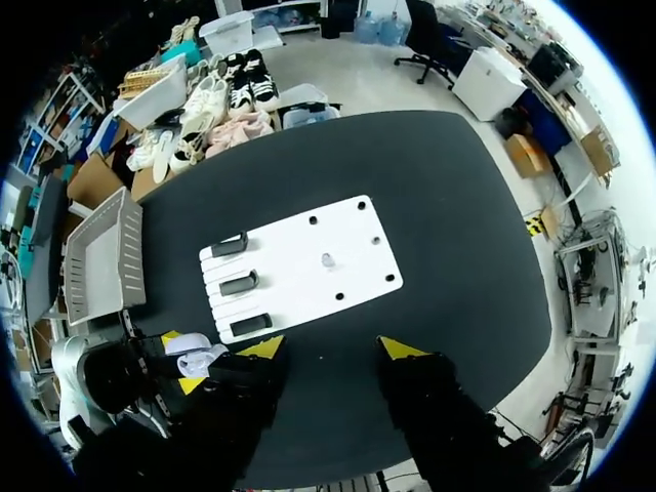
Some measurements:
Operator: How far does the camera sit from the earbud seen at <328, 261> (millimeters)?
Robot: 295
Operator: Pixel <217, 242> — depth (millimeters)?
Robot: 328
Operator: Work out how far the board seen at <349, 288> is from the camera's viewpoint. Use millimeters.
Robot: 315
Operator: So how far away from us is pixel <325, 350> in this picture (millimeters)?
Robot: 304
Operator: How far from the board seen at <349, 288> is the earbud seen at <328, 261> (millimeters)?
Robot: 53
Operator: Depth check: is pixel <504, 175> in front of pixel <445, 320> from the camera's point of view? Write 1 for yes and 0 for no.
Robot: 0
